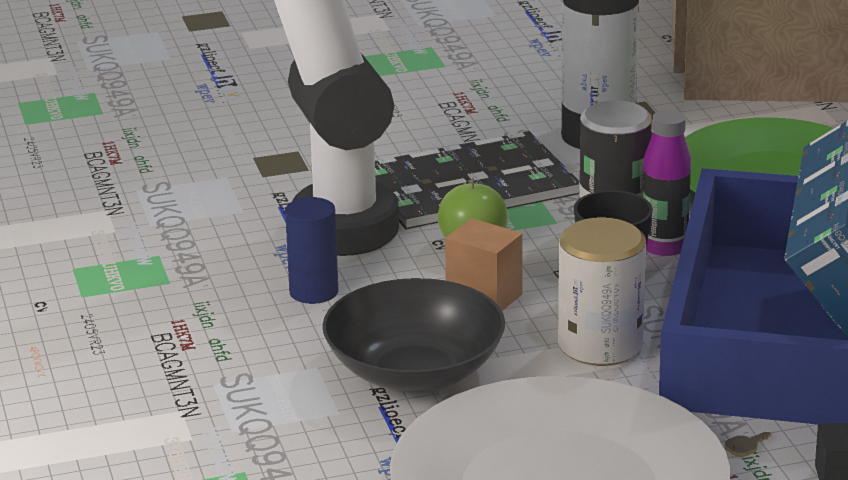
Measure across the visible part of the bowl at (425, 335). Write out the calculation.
Physical size ~ 15.2 cm
Endpoints: (324, 335), (502, 335)
Apparent size = 502 - 324 = 178 px
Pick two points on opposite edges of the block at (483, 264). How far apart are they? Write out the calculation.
Physical size ~ 6.9 cm
Endpoints: (445, 264), (522, 264)
Apparent size = 522 - 445 = 77 px
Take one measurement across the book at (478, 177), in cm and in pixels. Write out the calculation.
Physical size ~ 17.2 cm
Endpoints: (396, 193), (560, 162)
Apparent size = sqrt((560 - 396)**2 + (193 - 162)**2) = 167 px
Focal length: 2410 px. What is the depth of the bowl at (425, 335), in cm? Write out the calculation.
Depth = focal length * physical size / apparent size = 2410 * 15.2 / 178 = 205.8 cm
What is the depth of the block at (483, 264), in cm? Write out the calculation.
Depth = focal length * physical size / apparent size = 2410 * 6.9 / 77 = 216.0 cm
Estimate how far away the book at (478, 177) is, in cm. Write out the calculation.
Depth = focal length * physical size / apparent size = 2410 * 17.2 / 167 = 248.2 cm
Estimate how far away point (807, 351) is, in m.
1.962
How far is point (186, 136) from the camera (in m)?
2.486
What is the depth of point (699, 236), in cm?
212.4
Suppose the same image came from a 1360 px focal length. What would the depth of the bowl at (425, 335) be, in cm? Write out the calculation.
Depth = focal length * physical size / apparent size = 1360 * 15.2 / 178 = 116.1 cm
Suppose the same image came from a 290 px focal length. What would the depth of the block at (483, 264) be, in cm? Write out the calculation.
Depth = focal length * physical size / apparent size = 290 * 6.9 / 77 = 26.0 cm
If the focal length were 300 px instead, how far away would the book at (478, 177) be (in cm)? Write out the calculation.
Depth = focal length * physical size / apparent size = 300 * 17.2 / 167 = 30.9 cm
